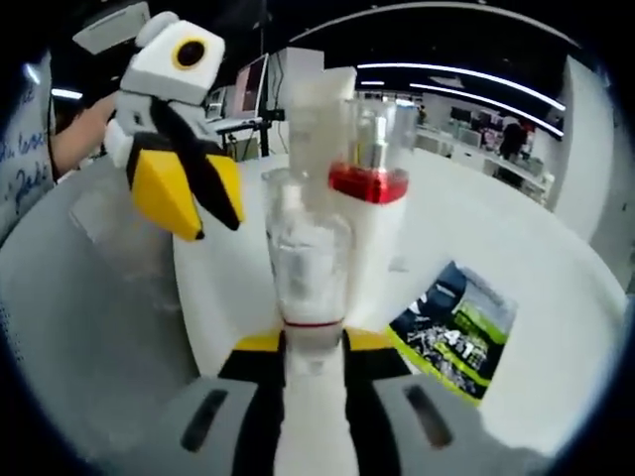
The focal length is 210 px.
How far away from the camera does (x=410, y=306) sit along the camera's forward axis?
0.180m

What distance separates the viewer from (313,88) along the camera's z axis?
108 mm

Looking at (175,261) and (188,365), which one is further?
(175,261)

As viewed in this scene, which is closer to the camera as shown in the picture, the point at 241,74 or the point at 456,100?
the point at 241,74

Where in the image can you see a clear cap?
(311, 297)

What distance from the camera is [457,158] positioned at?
175.2cm

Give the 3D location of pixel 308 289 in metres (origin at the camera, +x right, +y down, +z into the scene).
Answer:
(-0.003, 0.023, 0.092)

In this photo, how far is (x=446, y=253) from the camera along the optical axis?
0.247m

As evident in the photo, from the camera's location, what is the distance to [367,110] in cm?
8.5

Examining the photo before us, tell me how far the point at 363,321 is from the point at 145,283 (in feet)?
0.843

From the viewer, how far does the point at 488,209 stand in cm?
37.6

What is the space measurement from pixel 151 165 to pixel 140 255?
0.860ft

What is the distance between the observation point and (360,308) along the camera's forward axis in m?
0.144

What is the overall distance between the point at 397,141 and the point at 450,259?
21.7 cm

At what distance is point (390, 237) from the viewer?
114 mm

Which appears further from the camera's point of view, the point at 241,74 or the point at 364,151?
the point at 241,74

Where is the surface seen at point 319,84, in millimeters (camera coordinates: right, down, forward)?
(3, -94, 104)

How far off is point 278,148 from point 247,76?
143.3 centimetres
